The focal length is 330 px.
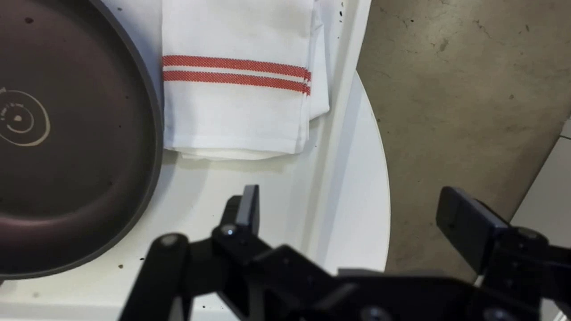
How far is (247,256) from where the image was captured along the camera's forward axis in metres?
0.10

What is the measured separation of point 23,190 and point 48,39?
0.17 metres

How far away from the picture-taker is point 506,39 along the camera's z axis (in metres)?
1.04

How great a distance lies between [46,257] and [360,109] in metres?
0.36

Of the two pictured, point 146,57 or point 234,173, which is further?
point 234,173

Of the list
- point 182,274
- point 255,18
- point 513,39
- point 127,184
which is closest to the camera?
point 182,274

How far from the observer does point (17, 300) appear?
1.326 feet

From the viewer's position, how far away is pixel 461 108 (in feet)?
3.60

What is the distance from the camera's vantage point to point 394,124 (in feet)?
3.58

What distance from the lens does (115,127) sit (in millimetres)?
342

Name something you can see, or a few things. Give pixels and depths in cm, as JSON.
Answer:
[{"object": "pan", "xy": [76, 147], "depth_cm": 34.5}, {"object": "folded towel", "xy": [237, 107], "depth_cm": 33.1}]

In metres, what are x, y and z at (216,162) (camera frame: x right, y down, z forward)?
(-0.079, 0.001, 0.371)

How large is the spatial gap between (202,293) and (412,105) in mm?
1087

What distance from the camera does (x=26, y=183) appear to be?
1.158 ft

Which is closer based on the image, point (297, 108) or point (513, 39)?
point (297, 108)

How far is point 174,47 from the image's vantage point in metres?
0.32

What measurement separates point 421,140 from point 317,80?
2.949 feet

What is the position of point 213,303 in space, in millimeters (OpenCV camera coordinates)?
(-96, 186, 429)
